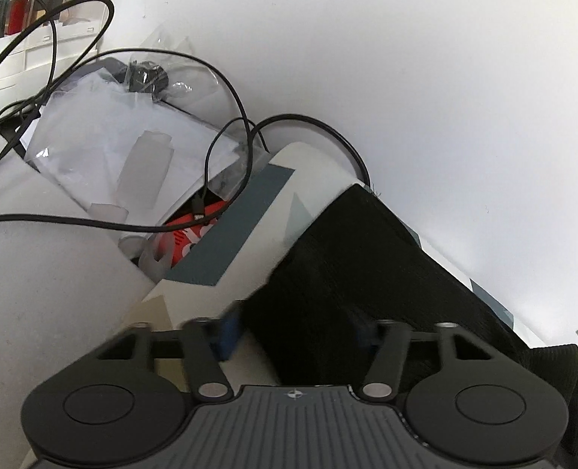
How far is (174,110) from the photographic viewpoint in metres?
0.260

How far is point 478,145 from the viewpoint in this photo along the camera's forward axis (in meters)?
0.221

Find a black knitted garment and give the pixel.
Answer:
[368,264]

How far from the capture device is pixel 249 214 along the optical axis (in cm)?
21.2

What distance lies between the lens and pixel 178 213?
200 mm

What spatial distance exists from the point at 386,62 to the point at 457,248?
21.6 cm

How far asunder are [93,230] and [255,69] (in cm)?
22.1

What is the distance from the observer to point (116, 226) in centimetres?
14.4

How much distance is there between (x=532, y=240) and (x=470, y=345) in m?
0.279

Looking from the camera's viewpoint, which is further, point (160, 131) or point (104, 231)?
point (160, 131)

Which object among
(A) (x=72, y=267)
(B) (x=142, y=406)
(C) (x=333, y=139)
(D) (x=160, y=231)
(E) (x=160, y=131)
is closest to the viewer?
(B) (x=142, y=406)

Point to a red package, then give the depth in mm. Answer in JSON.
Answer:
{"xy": [187, 234], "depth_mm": 183}

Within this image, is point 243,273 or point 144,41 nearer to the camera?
point 243,273

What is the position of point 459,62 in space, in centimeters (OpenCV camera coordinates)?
(15.3, -15.8, 18.7)

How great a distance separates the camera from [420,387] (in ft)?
0.186

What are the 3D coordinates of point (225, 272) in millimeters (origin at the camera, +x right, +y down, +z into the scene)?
(-40, 24, 175)

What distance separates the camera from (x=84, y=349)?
10.3 centimetres

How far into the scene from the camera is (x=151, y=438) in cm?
4.1

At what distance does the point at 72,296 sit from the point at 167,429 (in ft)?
0.372
